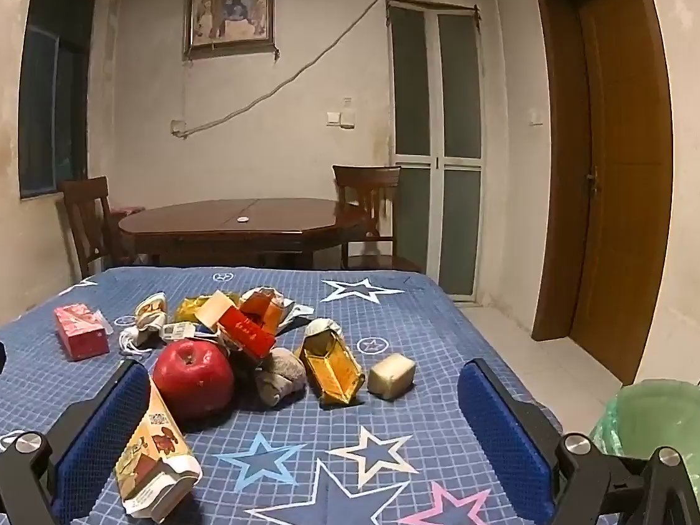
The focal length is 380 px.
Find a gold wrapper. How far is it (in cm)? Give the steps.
Position in the image: (326, 355)
Endpoints: (311, 372), (350, 352)
Size in pixels = √((350 − 311)² + (372 − 352)²) = 44 px
Actual size ≈ 4.3 cm
Depth = focal length × actual size / size in pixels = 380 × 4.3 / 44 = 37.1 cm
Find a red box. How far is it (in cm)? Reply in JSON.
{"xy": [80, 332], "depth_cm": 40.4}
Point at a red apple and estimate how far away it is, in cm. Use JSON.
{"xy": [194, 377], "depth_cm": 29.6}
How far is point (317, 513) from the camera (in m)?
0.205
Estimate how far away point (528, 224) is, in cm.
198.5
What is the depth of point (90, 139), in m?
2.159
